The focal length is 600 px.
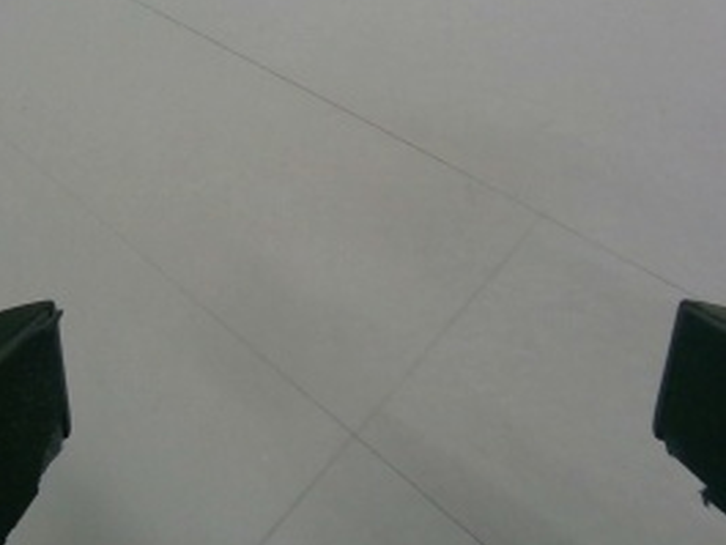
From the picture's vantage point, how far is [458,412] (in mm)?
169

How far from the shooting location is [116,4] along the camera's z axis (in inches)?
11.08

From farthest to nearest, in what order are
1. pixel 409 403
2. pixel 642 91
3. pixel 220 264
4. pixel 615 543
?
pixel 642 91 → pixel 220 264 → pixel 409 403 → pixel 615 543

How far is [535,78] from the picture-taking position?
0.229m

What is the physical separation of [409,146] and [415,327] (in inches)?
2.80

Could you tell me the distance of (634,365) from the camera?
6.76 inches

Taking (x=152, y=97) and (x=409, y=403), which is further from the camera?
(x=152, y=97)

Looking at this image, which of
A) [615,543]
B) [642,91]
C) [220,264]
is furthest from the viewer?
[642,91]

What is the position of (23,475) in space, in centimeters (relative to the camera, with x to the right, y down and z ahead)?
(-4.3, 2.6, 7.1)

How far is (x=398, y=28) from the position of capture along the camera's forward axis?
250 mm

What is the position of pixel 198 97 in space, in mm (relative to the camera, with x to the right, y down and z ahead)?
(-68, -73, 242)

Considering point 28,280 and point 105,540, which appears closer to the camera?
point 105,540

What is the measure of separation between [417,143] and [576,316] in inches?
3.24

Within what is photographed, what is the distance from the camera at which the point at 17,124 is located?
0.245 m

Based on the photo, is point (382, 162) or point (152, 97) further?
point (152, 97)

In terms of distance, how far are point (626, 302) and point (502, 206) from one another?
48 millimetres

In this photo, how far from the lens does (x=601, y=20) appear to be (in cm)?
24.1

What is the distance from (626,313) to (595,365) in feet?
0.063

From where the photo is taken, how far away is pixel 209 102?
0.240 m

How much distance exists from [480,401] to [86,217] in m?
0.155

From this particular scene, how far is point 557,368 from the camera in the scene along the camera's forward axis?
0.173 m

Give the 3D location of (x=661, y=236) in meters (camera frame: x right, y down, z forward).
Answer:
(0.090, -0.011, 0.191)

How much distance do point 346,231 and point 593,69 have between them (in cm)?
11.1
